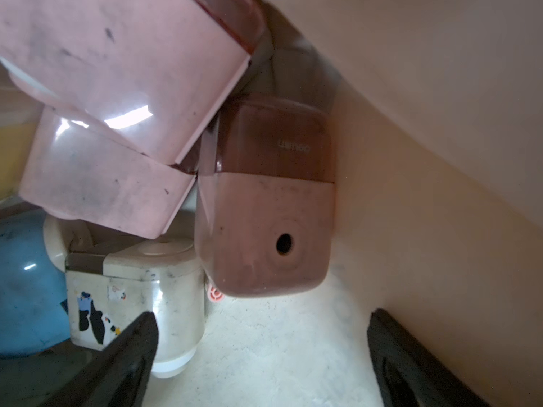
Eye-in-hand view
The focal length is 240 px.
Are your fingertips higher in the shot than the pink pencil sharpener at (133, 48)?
no

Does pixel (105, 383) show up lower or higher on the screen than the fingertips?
lower

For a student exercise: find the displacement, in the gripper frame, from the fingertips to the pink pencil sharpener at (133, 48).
left by 0.035 m, up by 0.090 m and forward by 0.010 m

